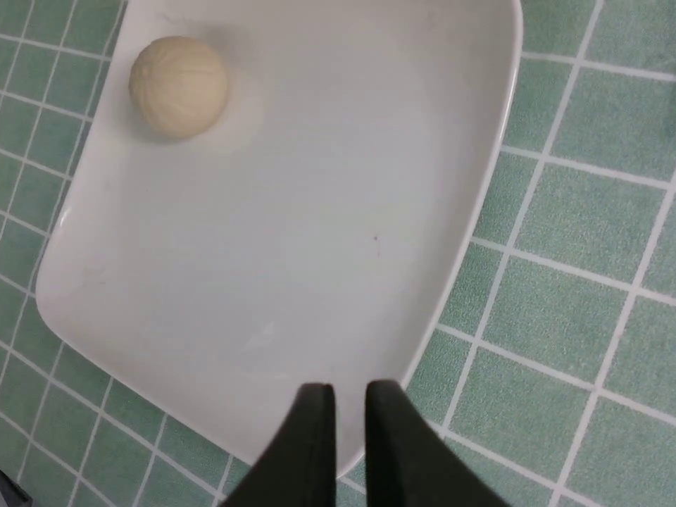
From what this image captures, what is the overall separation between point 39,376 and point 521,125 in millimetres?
331

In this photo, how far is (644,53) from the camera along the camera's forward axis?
257 millimetres

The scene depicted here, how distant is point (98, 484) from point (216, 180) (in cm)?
19.0

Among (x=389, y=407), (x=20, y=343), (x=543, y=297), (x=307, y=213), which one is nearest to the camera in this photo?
(x=389, y=407)

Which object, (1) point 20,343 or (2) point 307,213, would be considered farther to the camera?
(1) point 20,343

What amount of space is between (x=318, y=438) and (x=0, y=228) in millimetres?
439

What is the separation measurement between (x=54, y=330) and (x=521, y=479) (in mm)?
273

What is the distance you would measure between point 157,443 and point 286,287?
12.0 cm

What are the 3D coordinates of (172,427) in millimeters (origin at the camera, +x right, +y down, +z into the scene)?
(-91, 96, 347)

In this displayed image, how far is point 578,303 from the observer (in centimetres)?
25.4

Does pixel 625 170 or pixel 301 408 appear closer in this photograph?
pixel 301 408

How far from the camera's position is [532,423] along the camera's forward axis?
25.5cm

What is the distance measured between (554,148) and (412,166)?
6.1 centimetres

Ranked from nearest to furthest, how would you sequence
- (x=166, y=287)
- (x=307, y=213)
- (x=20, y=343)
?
(x=307, y=213), (x=166, y=287), (x=20, y=343)

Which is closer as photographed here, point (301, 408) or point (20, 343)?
point (301, 408)

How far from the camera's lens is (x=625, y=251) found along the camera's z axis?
0.816ft

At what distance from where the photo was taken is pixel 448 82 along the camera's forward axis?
0.947ft

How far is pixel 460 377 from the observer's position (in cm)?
27.2

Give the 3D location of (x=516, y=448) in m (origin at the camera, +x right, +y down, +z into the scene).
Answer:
(0.071, 0.078, 0.256)

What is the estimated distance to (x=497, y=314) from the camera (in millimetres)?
269

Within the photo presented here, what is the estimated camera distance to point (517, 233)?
270 mm

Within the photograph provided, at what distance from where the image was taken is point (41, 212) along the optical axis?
435mm

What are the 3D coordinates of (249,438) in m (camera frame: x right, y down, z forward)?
(-0.044, 0.092, 0.315)
